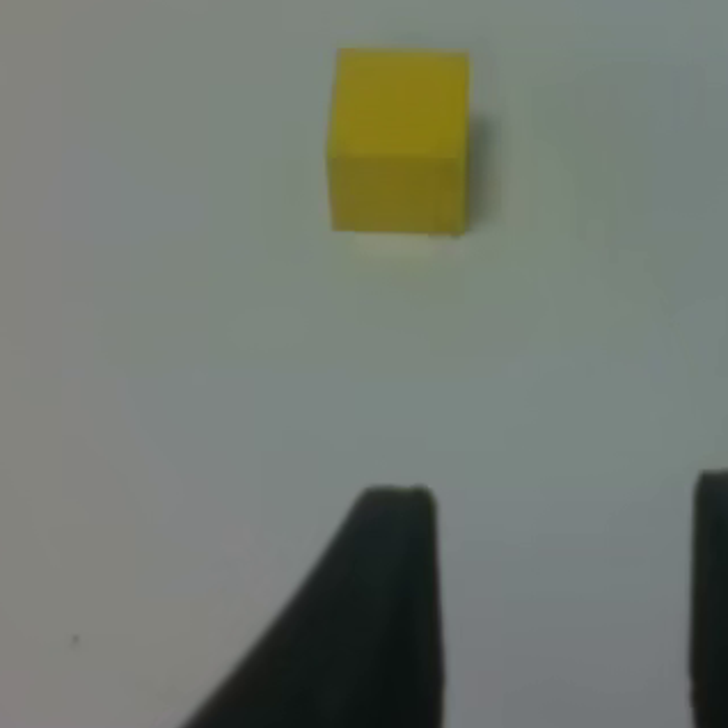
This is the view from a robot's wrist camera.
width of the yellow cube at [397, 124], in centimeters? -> 3.9
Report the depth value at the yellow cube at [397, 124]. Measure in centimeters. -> 39.6
